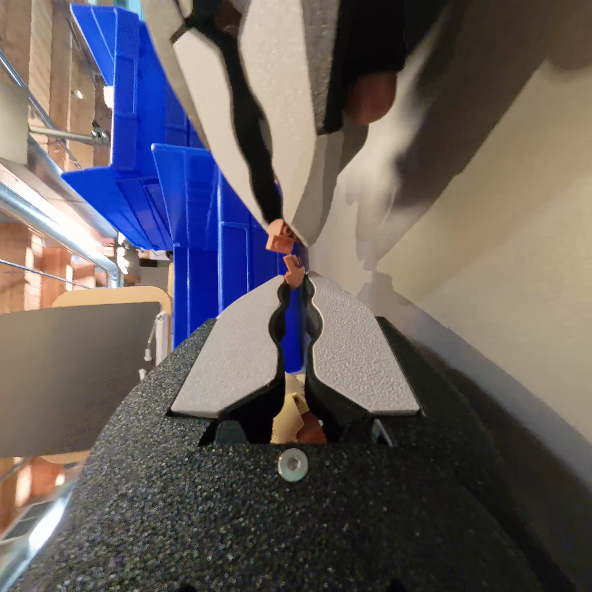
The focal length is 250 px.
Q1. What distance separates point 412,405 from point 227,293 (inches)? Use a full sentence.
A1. The actual distance between point 412,405 and point 227,293 is close to 6.5 in.

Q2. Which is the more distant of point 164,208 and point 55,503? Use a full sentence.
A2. Of the two, point 164,208 and point 55,503, the farther is point 55,503.

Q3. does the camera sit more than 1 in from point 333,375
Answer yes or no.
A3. yes

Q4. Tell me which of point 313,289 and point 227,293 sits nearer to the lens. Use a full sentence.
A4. In this photo, of point 313,289 and point 227,293, the one closer to the camera is point 313,289.

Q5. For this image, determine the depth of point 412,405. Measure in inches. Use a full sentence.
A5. The depth at point 412,405 is 2.5 in.

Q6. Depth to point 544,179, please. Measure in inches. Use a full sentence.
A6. From the lens, point 544,179 is about 3.0 in away.

